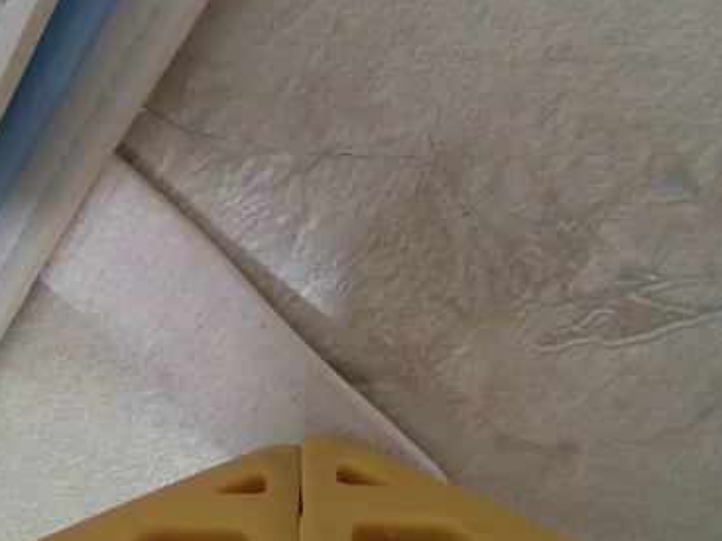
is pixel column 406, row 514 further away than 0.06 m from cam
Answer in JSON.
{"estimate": true}

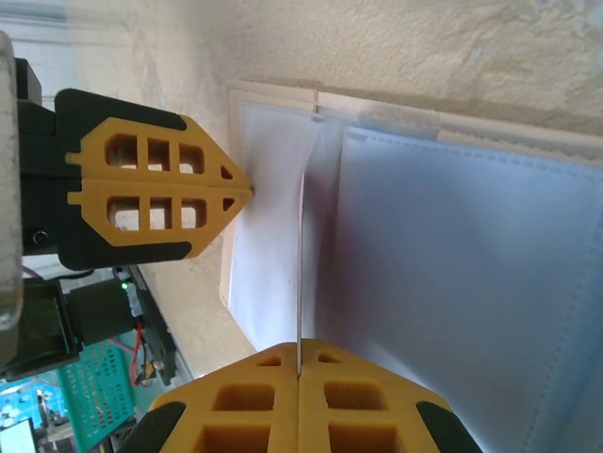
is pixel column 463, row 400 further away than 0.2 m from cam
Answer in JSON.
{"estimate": false}

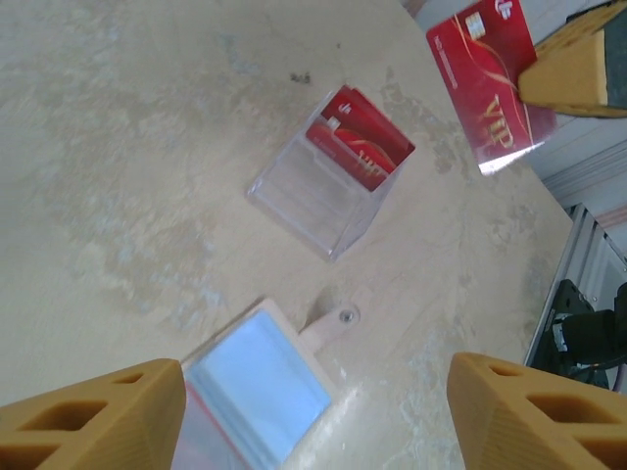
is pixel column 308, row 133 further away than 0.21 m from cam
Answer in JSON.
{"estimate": true}

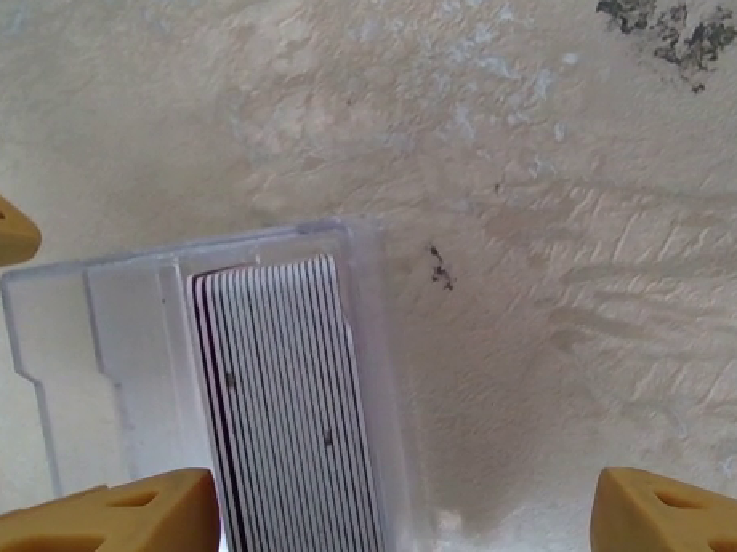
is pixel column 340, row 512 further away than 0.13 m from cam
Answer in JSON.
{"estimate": false}

